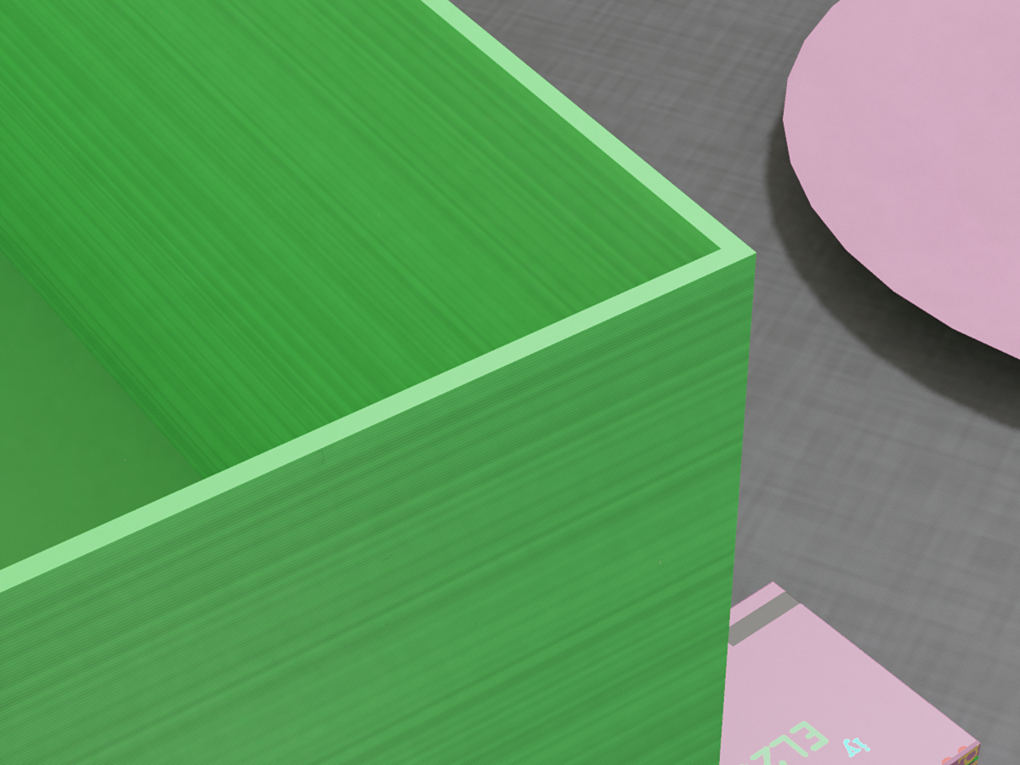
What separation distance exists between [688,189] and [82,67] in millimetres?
221

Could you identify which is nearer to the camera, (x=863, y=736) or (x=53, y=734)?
(x=53, y=734)

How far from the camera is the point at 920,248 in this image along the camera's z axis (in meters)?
0.802

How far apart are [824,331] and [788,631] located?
0.151 meters

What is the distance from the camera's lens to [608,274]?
50.5 cm

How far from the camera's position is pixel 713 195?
843 millimetres

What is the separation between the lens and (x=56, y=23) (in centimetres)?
70.2

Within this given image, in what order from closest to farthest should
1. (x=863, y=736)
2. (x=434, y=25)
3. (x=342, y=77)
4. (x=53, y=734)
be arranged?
1. (x=53, y=734)
2. (x=434, y=25)
3. (x=342, y=77)
4. (x=863, y=736)

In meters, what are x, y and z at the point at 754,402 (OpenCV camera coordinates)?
(0.069, 0.006, 0.770)

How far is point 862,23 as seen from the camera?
0.884 meters

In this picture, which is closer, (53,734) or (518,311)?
(53,734)

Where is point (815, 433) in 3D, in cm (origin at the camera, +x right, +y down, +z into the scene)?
(8.5, 1.4, 76.0)

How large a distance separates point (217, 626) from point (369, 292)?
0.173 metres

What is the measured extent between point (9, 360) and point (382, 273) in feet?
0.730

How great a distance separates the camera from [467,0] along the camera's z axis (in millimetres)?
926

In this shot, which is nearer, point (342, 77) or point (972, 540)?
point (342, 77)

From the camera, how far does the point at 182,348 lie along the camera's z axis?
28.20 inches

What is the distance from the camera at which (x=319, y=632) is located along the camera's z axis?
45.5 cm

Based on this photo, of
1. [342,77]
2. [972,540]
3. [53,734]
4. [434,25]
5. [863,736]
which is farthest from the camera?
[972,540]

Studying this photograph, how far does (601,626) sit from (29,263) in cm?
34.6

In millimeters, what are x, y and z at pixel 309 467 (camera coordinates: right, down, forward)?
(-32, 13, 431)

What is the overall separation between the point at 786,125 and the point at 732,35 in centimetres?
8.2

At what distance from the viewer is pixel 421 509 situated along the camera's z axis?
453mm
